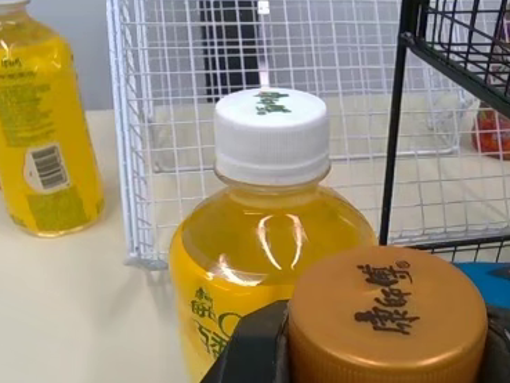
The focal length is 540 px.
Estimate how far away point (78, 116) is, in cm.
33.4
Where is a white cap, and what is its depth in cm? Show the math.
Pixel: (270, 132)
Opposite edges: (214, 137), (328, 137)
Size in pixels = 328 - 214 = 114 px
Actual size ≈ 2.8 cm
Distance from the camera = focal length · actual size / size in pixels = 540 · 2.8 / 114 = 13.3 cm
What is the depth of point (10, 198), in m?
0.341
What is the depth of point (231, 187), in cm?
14.1
